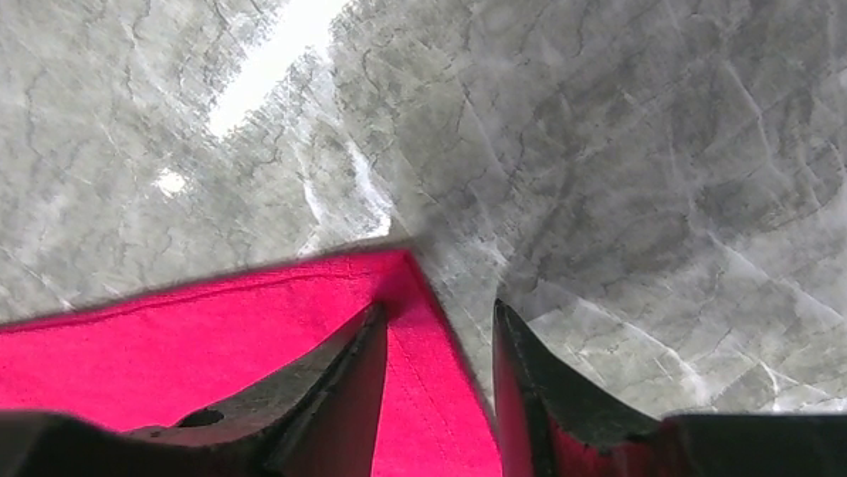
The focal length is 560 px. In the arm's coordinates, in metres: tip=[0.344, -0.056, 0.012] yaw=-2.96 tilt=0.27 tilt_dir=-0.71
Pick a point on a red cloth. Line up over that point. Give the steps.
Red cloth: pixel (141, 362)
Where the gripper would land: (439, 309)
Offset right in the image ≈ -0.103 m
Offset up in the image ≈ -0.040 m
Image right, in the arm's axes = (cos(yaw), sin(yaw)) = (cos(-2.96), sin(-2.96)) = (-0.984, -0.181)
Image up, in the arm's axes = (-sin(yaw), cos(yaw)) = (0.181, -0.984)
Move = offset right * image right + offset up * image up = -0.103 * (-0.984, -0.181) + (-0.040) * (0.181, -0.984) = (0.094, 0.058) m
New position = tip + move = (0.344, -0.056) + (0.094, 0.058) = (0.438, 0.002) m
Distance to move = sqrt(0.094^2 + 0.058^2) = 0.110 m
Lined up to begin with (within 0.02 m)? 0.110 >= 0.02, so no
